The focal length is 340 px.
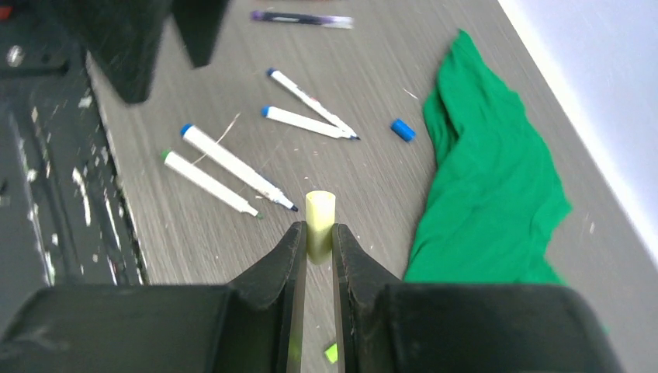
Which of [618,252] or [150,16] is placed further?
[618,252]

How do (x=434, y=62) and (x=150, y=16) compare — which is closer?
(x=150, y=16)

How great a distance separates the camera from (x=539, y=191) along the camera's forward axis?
473 mm

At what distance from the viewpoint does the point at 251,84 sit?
385 mm

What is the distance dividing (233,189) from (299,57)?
0.20 metres

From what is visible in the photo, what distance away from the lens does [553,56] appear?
620mm

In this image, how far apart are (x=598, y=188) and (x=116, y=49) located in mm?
688

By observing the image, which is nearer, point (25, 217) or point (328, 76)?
point (25, 217)

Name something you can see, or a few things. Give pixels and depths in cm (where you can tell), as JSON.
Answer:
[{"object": "pale yellow pen cap", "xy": [320, 214], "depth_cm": 13.6}, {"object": "small green cap", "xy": [332, 353]}, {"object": "dark purple pen", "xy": [303, 19], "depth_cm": 44.2}]

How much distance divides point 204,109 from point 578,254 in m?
0.54

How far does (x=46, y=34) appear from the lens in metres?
0.32

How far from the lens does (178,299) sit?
3.3 centimetres

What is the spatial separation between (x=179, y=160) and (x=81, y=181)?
81 mm

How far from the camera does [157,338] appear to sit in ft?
0.10

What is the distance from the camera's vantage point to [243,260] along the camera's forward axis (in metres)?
0.31

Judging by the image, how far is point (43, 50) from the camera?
31.0cm

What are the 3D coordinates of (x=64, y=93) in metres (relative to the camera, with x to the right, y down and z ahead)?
(-0.242, -0.090, 0.307)

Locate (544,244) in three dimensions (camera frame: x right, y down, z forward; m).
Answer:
(0.293, 0.072, 0.444)
